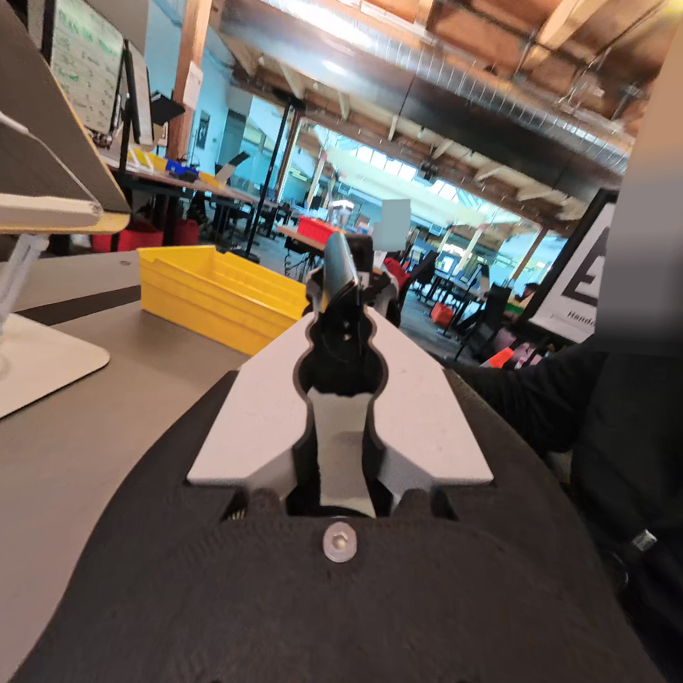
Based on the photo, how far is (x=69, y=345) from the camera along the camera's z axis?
13.92 inches

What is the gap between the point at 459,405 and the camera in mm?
81

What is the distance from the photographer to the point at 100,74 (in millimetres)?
977

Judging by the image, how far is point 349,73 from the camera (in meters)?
3.56

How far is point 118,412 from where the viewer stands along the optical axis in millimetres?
302

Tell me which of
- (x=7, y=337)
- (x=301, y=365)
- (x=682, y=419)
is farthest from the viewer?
(x=7, y=337)

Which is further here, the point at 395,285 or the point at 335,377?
the point at 335,377

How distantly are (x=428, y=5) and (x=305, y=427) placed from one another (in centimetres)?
437.7

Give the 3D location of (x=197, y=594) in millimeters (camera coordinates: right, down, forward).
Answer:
(-22, 38, 43)

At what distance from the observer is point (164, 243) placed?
10.190 feet

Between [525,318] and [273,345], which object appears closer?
[273,345]

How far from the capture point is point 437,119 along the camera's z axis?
368.0 centimetres

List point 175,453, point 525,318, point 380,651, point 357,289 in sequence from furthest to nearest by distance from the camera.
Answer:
point 525,318 → point 357,289 → point 175,453 → point 380,651

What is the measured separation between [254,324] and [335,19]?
4.09 metres

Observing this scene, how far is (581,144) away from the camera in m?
3.23

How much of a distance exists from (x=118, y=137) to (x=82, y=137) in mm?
3127

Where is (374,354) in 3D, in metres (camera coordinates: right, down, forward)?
(0.012, 0.005, 0.101)

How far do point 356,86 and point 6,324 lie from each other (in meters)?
4.62

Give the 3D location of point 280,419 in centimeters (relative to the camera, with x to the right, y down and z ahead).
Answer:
(-1.6, 2.1, 7.7)

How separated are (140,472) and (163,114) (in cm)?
293.0

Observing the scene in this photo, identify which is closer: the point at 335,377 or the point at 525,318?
the point at 335,377

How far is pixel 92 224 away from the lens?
0.981 ft

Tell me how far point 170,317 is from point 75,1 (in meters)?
1.10
